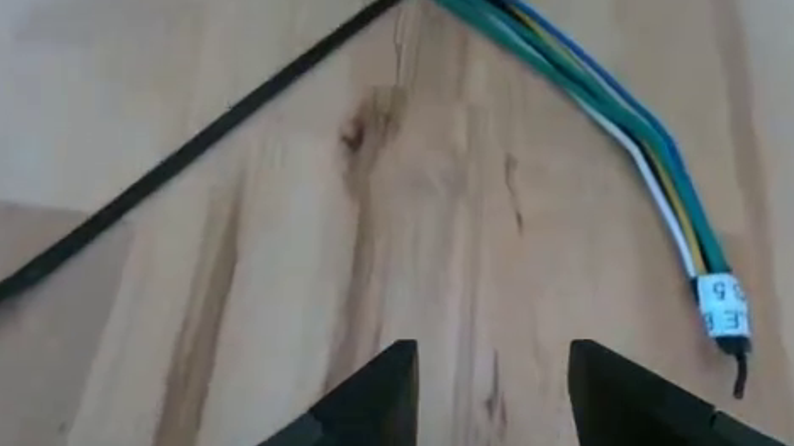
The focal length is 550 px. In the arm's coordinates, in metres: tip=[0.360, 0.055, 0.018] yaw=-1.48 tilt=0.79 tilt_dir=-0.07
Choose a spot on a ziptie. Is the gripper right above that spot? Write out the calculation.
Ziptie: at (167, 170)
Where the gripper would land: (468, 402)
Error right in the picture ≈ -0.081 m
Error up in the picture ≈ 0.057 m
Picture right, in the arm's axes = (cos(yaw), sin(yaw)) = (cos(-1.48), sin(-1.48)) = (0.091, -0.996)
Picture up, in the arm's axes = (-sin(yaw), cos(yaw)) = (0.996, 0.091)
Move = error right × picture right + error up × picture up = -0.081 × (0.091, -0.996) + 0.057 × (0.996, 0.091) = (0.049, 0.086) m
Target = tip + move = (0.360, 0.055) + (0.049, 0.086) = (0.409, 0.141) m
Distance to move = √(0.049² + 0.086²) = 0.099 m
Lined up (within 0.02 m)? 0.099 ≥ 0.02, so no
